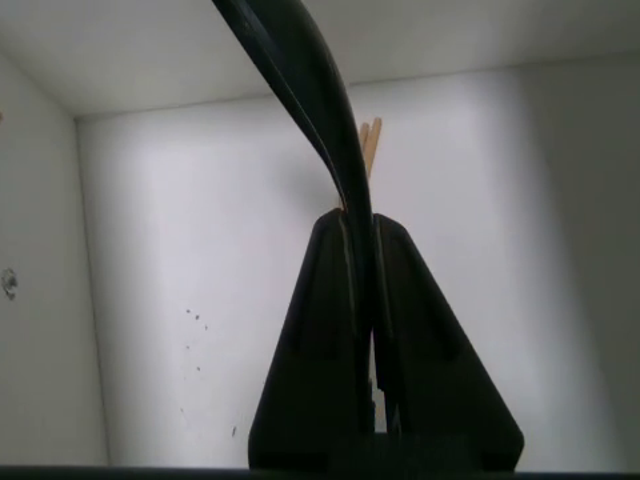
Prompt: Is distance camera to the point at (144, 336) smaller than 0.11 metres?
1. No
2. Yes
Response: 1

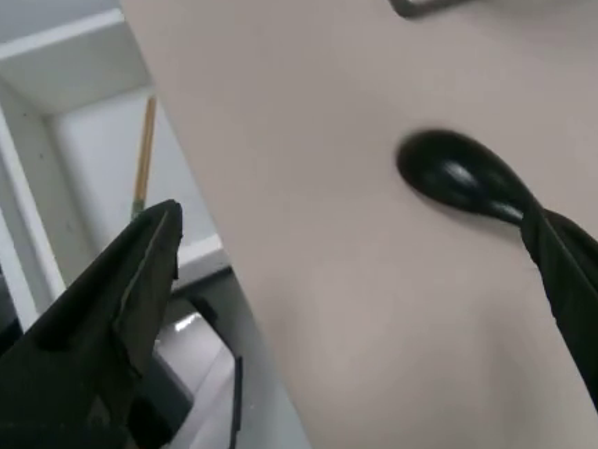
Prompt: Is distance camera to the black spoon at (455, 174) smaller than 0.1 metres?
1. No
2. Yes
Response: 1

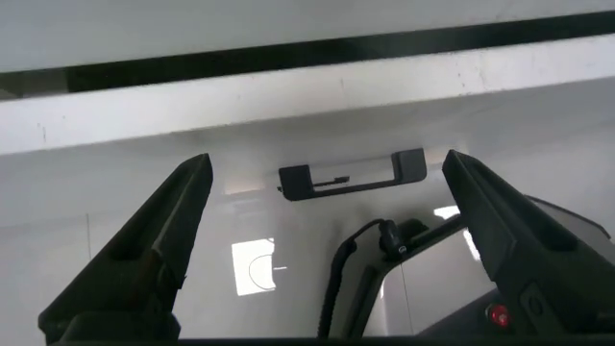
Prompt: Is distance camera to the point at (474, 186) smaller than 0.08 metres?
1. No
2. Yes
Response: 1

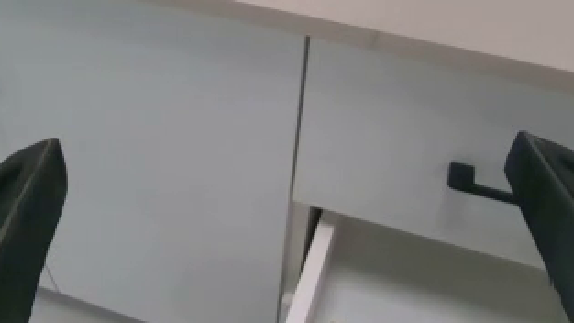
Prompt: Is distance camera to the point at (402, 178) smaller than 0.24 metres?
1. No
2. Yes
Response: 1

